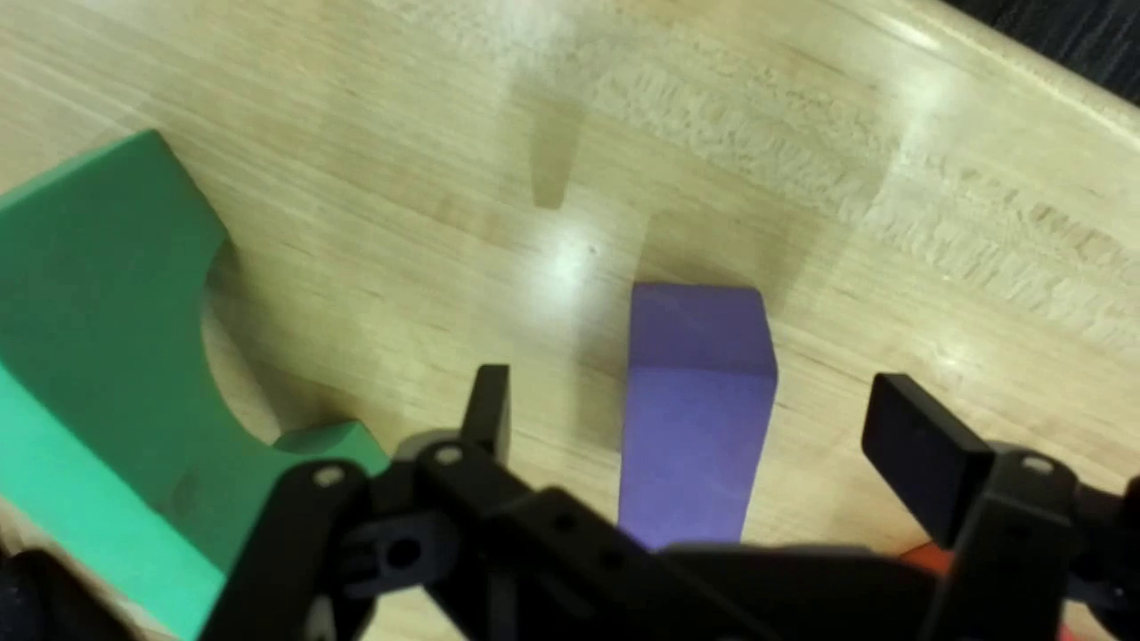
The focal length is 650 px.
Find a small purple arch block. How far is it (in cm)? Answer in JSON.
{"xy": [702, 354], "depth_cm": 16.3}
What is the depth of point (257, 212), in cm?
19.5
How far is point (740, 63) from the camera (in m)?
0.156
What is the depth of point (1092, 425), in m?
0.212
